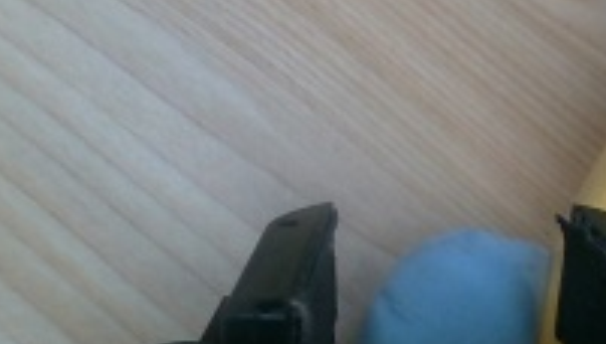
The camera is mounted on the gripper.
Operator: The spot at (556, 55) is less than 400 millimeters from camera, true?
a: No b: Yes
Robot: b
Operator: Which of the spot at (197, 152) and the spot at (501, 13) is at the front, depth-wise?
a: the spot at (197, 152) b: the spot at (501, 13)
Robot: a
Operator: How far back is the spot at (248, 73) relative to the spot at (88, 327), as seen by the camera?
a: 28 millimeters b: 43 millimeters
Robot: a
